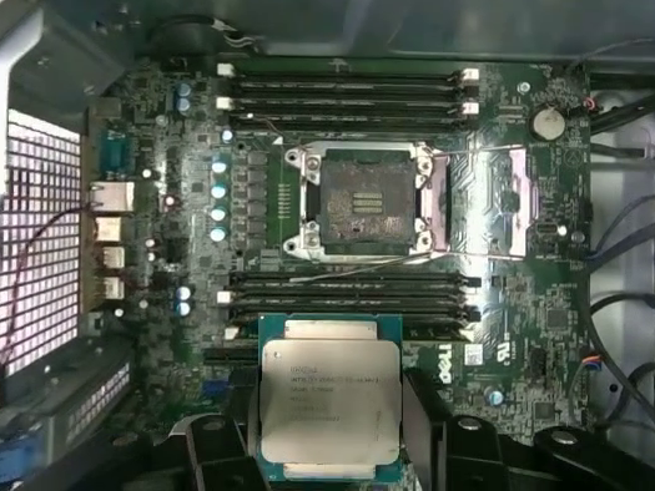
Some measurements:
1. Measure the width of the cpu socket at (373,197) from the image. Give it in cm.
8.9 cm
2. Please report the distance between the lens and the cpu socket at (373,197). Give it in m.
0.309 m
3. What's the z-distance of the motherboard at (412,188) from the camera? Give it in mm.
308 mm
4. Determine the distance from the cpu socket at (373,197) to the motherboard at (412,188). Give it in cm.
2.5 cm
